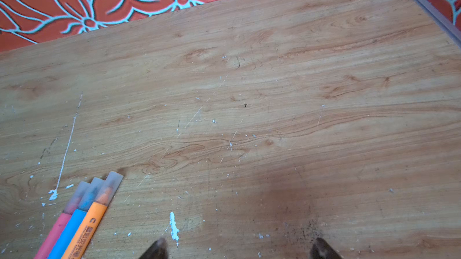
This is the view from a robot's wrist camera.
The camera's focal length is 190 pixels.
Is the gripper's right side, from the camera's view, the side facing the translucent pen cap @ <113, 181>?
no
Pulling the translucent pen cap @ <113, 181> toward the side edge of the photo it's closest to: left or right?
left
